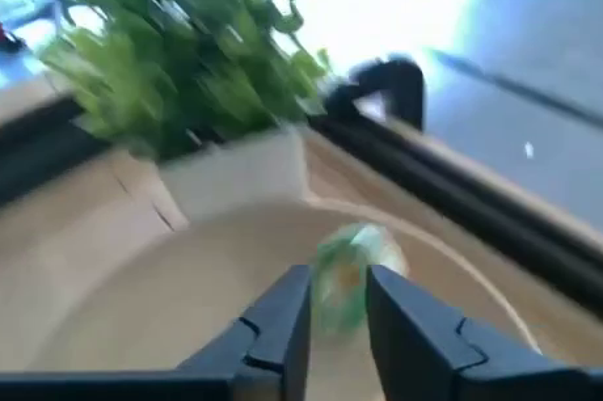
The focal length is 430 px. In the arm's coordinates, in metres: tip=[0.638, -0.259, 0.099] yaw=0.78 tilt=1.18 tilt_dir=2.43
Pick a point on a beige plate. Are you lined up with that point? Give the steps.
Beige plate: pixel (139, 351)
Where the gripper would land if it went straight down: (369, 396)
Gap right in the image ≈ -0.091 m
Gap up in the image ≈ 0.018 m
Image right, in the arm's axes = (cos(yaw), sin(yaw)) = (cos(0.78), sin(0.78)) = (0.711, 0.703)
Image up, in the arm's axes = (-sin(yaw), cos(yaw)) = (-0.703, 0.711)
Move = gap right × image right + gap up × image up = -0.091 × (0.711, 0.703) + 0.018 × (-0.703, 0.711) = (-0.077, -0.051) m
Goal = tip + move = (0.638, -0.259) + (-0.077, -0.051) = (0.561, -0.310) m
Distance to move = √((-0.077)² + (-0.051)²) = 0.092 m
Lined up (within 0.02 m)? 0.092 ≥ 0.02, so no
